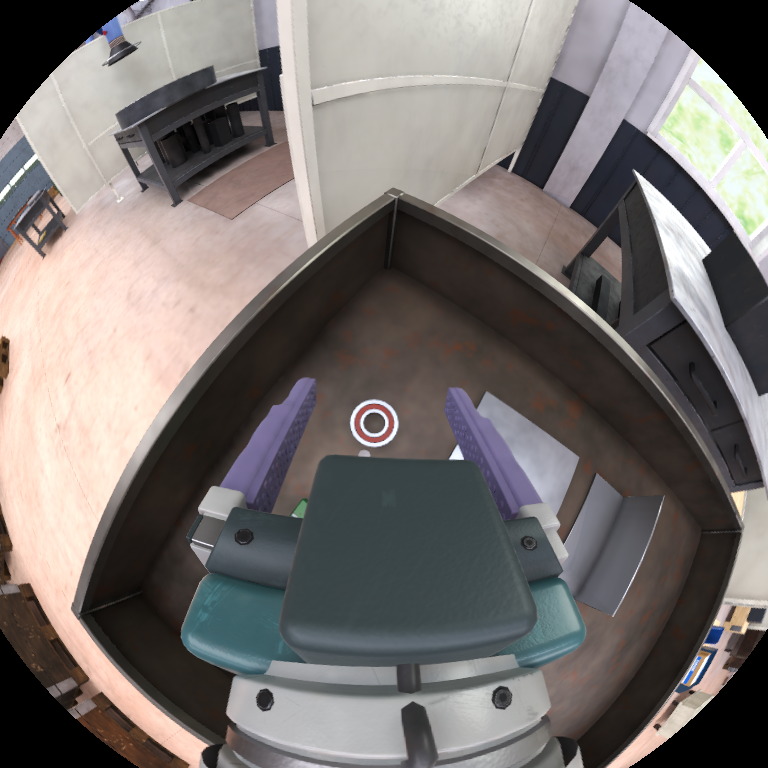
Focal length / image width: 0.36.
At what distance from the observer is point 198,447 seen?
26.8 centimetres

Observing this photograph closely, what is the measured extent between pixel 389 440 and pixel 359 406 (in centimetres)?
5.7

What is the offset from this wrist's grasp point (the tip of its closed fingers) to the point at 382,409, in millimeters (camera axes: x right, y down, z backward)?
(0, 25, -179)

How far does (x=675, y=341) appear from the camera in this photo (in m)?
0.345

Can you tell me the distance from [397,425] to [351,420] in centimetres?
5.8

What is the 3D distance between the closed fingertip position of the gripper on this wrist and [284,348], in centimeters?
21.0

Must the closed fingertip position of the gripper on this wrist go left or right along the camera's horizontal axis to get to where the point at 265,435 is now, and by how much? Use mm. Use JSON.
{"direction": "left", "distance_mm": 47}

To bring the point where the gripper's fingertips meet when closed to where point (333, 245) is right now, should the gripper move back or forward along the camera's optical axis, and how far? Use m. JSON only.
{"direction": "forward", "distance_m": 0.097}

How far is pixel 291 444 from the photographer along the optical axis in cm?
11.5

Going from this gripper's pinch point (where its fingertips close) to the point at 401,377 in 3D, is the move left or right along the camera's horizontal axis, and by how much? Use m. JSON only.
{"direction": "right", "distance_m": 0.026}

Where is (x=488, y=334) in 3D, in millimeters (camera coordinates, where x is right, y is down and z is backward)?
(167, -79, -412)

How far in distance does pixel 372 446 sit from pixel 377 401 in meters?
0.058

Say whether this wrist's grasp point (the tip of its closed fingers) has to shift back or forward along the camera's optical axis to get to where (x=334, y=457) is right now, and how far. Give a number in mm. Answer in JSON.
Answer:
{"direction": "back", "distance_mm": 120}

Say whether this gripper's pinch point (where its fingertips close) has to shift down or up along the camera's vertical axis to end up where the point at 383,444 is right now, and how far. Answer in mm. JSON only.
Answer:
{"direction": "down", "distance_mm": 68}

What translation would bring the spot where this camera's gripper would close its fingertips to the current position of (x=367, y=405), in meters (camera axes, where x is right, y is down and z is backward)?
(-0.020, 0.020, -0.179)

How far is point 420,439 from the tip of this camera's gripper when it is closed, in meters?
0.202

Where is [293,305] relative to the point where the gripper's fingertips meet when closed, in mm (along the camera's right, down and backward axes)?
(-101, -96, -121)

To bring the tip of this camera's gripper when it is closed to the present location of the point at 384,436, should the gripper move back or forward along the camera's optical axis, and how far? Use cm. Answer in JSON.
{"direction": "forward", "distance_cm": 16.8}

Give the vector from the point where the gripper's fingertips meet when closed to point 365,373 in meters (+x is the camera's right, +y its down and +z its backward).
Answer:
(-0.024, -0.021, -0.209)

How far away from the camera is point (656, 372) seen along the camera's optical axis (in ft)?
1.421
